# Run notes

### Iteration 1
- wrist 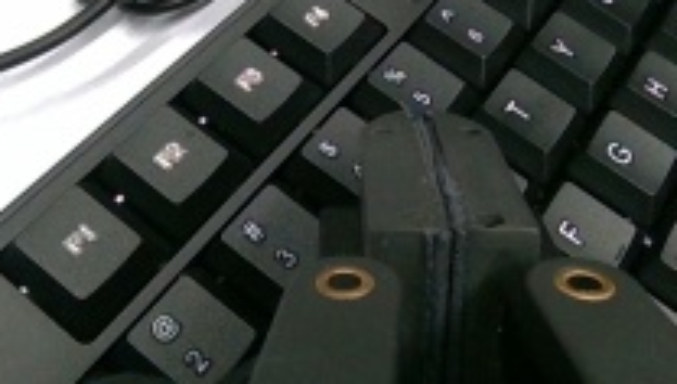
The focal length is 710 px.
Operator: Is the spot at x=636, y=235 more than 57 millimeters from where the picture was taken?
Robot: Yes.
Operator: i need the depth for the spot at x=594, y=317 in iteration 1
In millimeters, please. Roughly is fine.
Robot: 64 millimeters.

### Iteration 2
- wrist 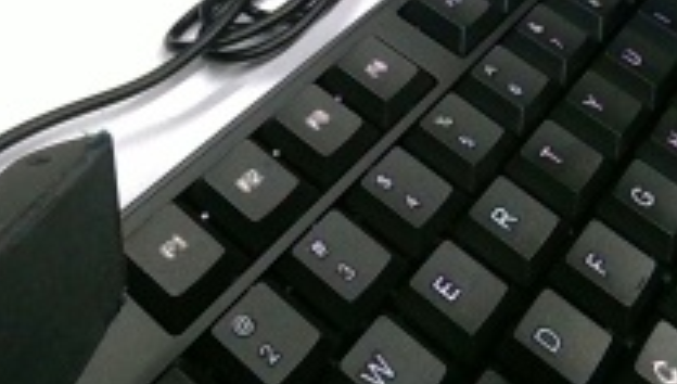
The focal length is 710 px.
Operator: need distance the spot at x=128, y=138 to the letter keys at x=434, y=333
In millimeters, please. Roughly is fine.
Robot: 82 millimeters.
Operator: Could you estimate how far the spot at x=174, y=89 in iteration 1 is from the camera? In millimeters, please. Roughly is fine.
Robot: 121 millimeters.
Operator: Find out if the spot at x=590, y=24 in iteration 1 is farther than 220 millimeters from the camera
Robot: No.
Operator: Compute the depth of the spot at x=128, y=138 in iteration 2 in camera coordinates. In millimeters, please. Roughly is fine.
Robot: 160 millimeters.
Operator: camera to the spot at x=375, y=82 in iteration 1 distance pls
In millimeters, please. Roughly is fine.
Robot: 122 millimeters.
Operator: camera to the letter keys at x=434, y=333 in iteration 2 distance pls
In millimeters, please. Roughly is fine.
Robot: 124 millimeters.
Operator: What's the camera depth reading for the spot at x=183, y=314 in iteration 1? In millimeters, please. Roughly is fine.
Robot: 102 millimeters.
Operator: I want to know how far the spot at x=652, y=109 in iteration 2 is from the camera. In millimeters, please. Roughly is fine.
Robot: 155 millimeters.
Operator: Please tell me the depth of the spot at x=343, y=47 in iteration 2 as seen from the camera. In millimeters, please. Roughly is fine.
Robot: 155 millimeters.
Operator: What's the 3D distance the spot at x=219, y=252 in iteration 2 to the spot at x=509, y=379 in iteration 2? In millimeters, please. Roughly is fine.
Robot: 53 millimeters.
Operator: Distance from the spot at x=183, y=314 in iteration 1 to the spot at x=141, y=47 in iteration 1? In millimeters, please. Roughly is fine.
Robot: 68 millimeters.
